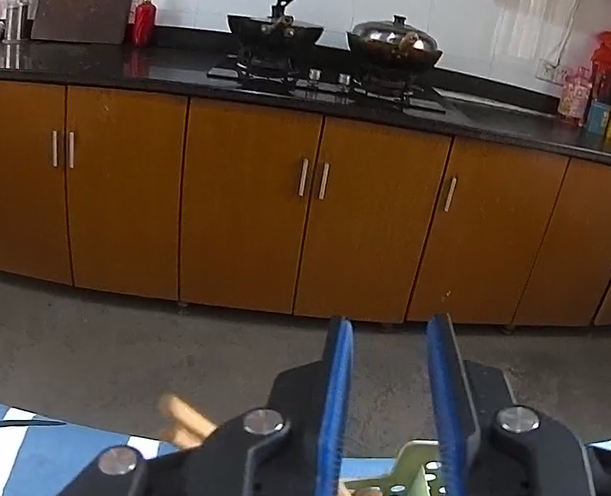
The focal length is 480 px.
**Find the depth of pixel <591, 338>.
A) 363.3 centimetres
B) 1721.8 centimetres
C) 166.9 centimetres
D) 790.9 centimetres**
C) 166.9 centimetres

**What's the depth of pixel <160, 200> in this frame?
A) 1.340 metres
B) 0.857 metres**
A) 1.340 metres

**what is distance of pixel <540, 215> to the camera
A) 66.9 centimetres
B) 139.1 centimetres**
B) 139.1 centimetres

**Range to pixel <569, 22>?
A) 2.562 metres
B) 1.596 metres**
B) 1.596 metres

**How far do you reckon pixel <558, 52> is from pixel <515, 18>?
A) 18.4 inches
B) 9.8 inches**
B) 9.8 inches

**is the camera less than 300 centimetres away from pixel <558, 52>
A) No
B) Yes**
B) Yes

